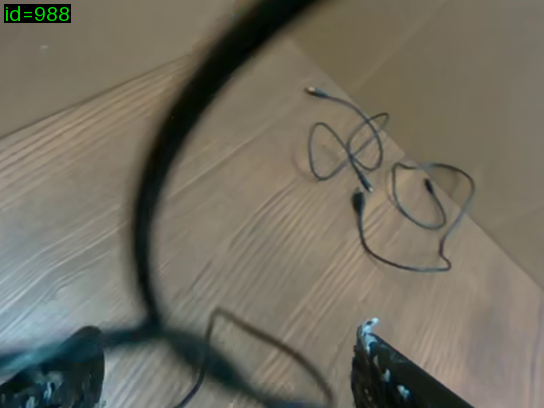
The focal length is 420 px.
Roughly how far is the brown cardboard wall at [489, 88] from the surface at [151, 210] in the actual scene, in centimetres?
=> ~59.0 cm
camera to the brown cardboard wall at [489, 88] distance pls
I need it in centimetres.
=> I'd say 72.2 cm.
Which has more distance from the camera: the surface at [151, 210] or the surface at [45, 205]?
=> the surface at [151, 210]
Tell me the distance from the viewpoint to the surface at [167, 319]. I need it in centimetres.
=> I'd estimate 43.2 cm.
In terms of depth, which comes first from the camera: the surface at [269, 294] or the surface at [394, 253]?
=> The surface at [269, 294] is closest.
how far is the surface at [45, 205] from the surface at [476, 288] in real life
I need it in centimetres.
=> It's about 69.0 cm.
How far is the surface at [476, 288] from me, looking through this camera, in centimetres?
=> That's 74.7 cm.
